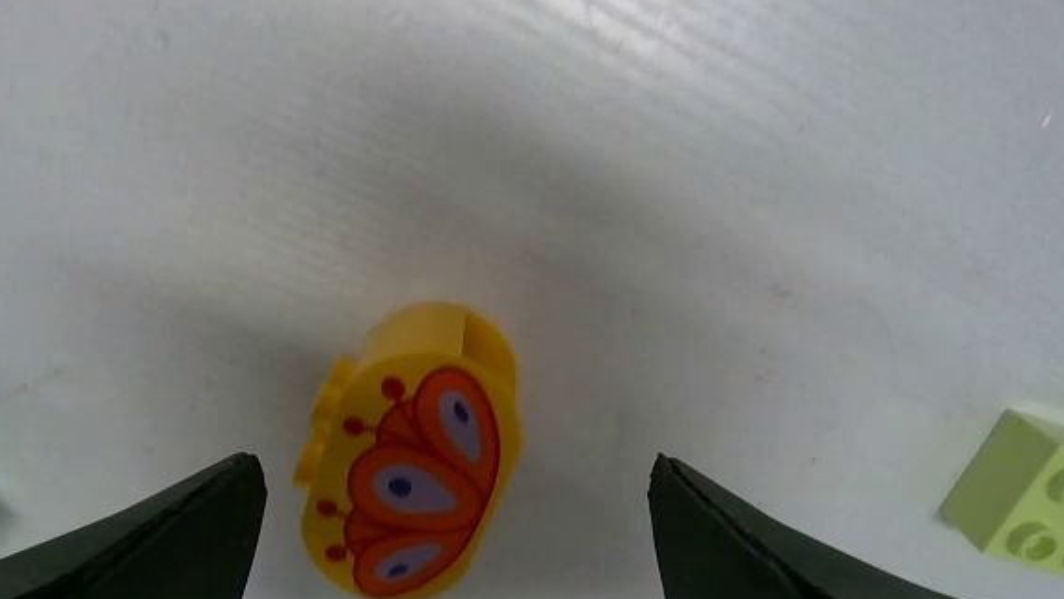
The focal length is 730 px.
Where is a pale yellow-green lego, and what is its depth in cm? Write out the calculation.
Location: (1025, 492)
Edges: (1006, 558), (1047, 420)
Size in the image = sqrt((1047 - 1006)^2 + (558 - 420)^2) = 144 px
Physical size ≈ 3.5 cm
Depth = focal length * physical size / size in the image = 730 * 3.5 / 144 = 17.7 cm
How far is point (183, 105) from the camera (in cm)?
15.0
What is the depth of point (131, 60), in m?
0.15
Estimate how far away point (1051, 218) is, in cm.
15.8
